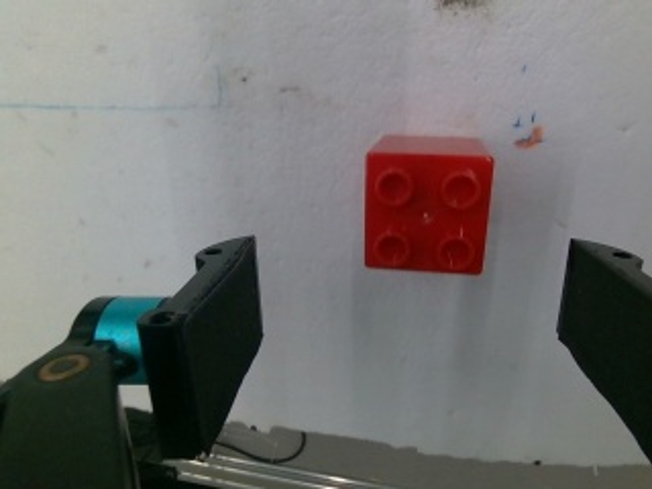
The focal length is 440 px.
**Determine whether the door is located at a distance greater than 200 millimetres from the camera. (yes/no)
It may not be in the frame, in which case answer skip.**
skip

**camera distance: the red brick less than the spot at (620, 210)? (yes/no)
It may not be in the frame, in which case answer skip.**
Yes.

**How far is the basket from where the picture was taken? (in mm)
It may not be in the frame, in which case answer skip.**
skip

